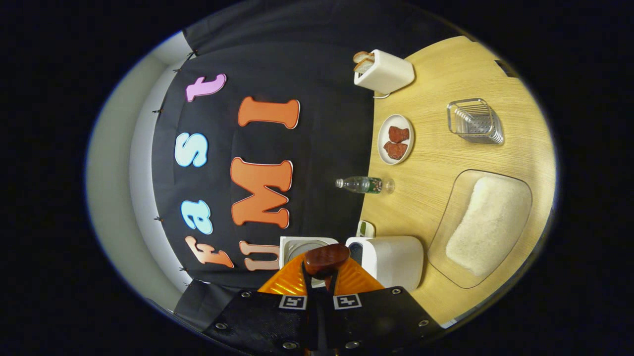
1. What's the camera depth reading for the spot at pixel x=423, y=101?
34.7 cm.
2. Tell me how far into the scene the spot at pixel x=219, y=279 sits, measured from the camera.
74.1 cm.
3. Depth to the spot at pixel x=236, y=149, please.
64.2 cm.
